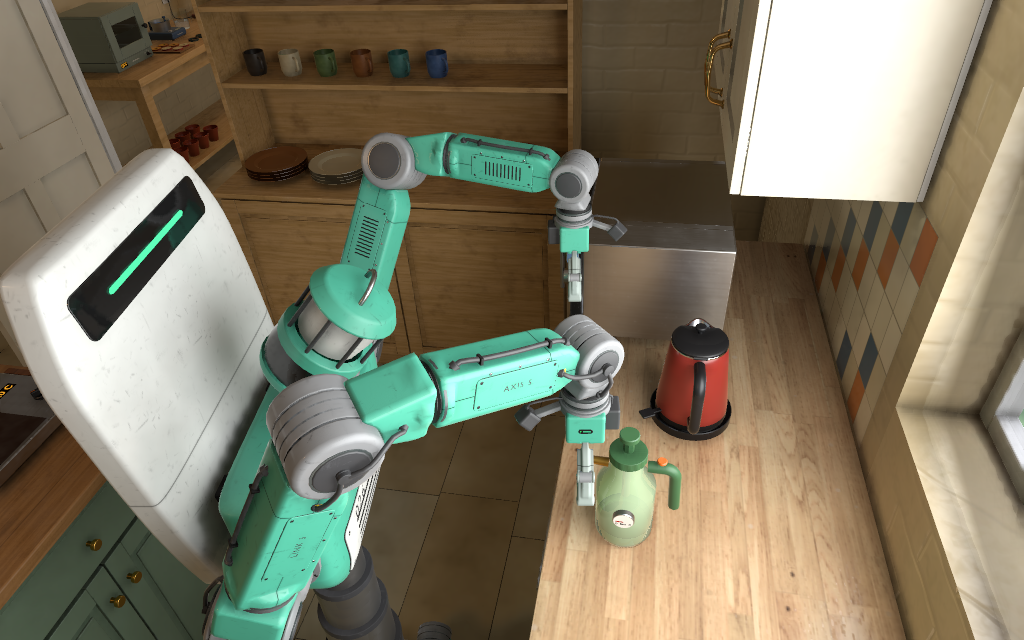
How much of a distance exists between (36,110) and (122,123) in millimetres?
1762

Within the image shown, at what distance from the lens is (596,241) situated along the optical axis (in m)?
1.648

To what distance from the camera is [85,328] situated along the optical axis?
0.787 meters

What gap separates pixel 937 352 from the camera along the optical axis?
119.3 cm

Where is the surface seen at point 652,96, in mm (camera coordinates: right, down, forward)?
(552, -878, 2706)

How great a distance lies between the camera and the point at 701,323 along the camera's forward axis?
4.775 ft

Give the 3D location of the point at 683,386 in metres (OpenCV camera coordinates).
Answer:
(0.364, 0.141, 1.461)

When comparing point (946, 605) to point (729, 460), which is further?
point (729, 460)

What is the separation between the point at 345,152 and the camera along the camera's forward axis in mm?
2850

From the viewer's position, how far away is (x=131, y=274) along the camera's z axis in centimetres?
87.3

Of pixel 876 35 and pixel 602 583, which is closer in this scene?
pixel 876 35

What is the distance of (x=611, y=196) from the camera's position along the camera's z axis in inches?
71.83

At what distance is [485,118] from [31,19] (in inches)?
77.85

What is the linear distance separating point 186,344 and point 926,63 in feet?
3.930

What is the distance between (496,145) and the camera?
118.6 centimetres

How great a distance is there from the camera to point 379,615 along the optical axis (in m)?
1.389

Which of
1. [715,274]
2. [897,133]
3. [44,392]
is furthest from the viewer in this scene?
[715,274]

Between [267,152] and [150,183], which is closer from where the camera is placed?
[150,183]

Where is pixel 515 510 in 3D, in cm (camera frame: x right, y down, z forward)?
(1.3, 69.0, 249.5)

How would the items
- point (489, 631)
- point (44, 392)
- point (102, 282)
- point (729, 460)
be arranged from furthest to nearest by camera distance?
point (489, 631) → point (729, 460) → point (102, 282) → point (44, 392)

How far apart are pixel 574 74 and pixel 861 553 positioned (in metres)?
1.798

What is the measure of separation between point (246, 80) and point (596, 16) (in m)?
1.374

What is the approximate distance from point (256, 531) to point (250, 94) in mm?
2573
